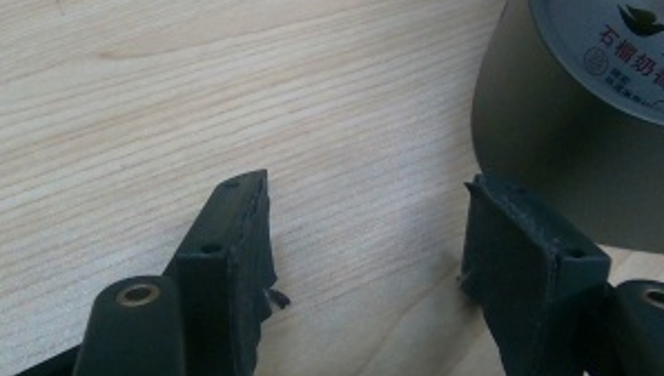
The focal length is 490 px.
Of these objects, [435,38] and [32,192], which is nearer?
[32,192]

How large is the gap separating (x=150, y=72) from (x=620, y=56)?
0.115 meters

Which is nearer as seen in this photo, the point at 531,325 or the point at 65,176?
the point at 531,325

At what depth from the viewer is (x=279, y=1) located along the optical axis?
0.155 m

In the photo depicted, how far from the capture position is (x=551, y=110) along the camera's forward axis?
9.3 cm

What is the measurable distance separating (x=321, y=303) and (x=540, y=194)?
2.02 inches

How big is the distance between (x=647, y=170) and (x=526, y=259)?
3.6cm

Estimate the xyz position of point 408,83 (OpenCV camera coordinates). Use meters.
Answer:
(0.022, -0.030, 0.139)

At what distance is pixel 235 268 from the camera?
0.069 m

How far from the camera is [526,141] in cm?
10.4

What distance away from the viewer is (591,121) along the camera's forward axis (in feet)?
0.285

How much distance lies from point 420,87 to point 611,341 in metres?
0.090

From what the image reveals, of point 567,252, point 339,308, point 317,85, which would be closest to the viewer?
point 567,252

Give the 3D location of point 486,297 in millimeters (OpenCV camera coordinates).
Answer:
(28, 20, 87)

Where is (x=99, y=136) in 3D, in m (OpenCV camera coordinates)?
(-0.061, -0.013, 0.126)

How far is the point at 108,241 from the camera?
111mm

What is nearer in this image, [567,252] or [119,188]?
[567,252]

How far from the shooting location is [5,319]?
10.1 cm

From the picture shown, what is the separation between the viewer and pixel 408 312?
10.5 cm

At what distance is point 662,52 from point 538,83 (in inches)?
0.80

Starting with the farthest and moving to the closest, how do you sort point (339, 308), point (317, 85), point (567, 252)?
point (317, 85)
point (339, 308)
point (567, 252)

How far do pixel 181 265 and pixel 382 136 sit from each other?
0.243ft

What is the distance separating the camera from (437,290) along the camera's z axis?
10.8 centimetres
